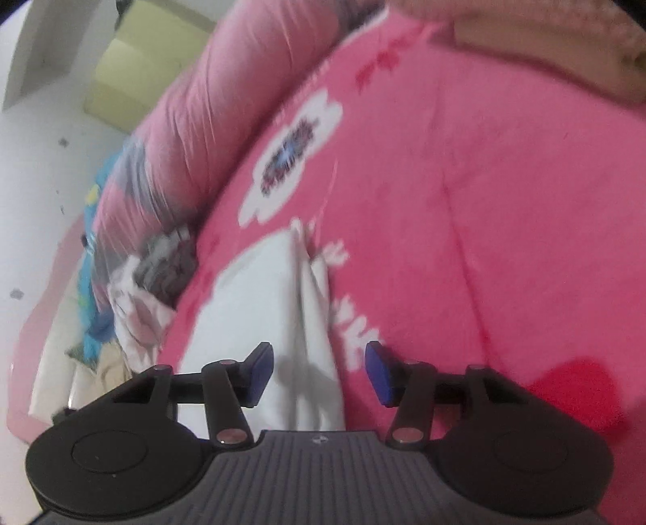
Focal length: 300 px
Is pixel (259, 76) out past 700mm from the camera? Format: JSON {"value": false}
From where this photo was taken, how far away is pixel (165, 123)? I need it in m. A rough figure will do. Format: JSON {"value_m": 0.54}
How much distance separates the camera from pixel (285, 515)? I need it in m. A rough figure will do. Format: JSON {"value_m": 0.04}
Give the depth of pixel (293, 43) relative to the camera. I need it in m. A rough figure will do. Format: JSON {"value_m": 0.47}
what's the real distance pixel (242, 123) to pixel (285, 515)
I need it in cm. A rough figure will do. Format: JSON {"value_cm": 63}
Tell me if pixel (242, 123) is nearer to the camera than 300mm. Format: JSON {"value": false}
